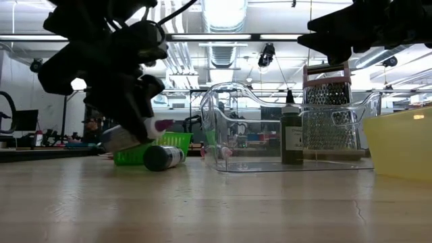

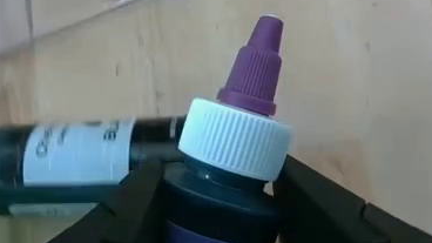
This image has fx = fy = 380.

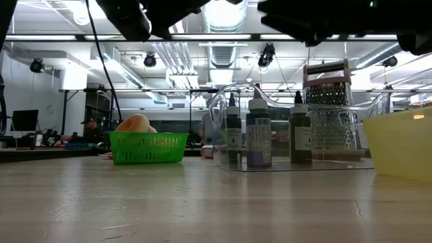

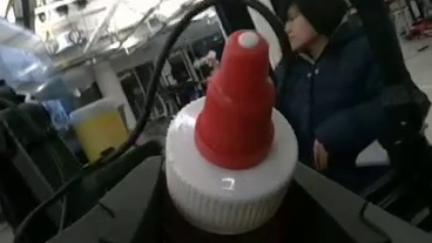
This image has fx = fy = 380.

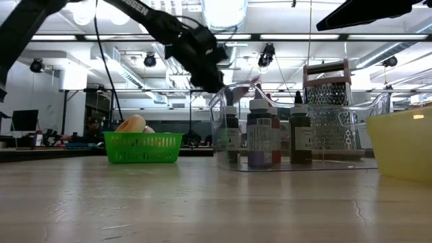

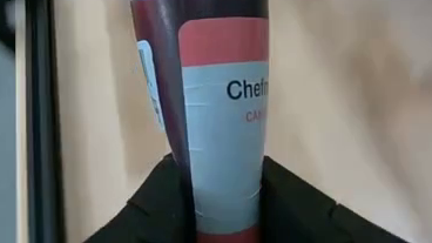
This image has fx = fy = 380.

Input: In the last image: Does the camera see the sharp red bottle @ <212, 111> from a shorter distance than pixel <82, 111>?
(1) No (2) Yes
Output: (2) Yes
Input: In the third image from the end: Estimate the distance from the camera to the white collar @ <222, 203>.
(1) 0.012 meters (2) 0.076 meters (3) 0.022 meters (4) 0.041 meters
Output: (2) 0.076 meters
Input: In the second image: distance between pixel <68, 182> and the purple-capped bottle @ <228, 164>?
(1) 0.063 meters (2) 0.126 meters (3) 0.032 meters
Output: (1) 0.063 meters
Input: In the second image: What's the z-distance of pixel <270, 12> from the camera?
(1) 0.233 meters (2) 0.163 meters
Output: (2) 0.163 meters
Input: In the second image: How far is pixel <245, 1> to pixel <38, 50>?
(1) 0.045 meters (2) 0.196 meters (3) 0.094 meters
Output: (3) 0.094 meters
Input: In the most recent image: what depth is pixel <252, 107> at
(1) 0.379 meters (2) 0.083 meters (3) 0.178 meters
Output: (2) 0.083 meters
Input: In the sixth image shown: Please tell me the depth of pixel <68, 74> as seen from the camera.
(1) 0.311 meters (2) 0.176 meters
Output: (1) 0.311 meters
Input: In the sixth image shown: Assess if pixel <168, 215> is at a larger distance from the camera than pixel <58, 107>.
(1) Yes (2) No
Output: (2) No
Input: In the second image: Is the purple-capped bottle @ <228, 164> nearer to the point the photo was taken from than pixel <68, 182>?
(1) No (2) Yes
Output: (2) Yes
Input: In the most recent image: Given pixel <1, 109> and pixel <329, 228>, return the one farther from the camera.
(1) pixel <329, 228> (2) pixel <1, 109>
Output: (2) pixel <1, 109>
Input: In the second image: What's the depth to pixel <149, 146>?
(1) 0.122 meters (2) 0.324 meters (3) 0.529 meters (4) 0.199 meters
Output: (1) 0.122 meters
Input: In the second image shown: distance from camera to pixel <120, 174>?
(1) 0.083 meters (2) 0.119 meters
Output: (2) 0.119 meters
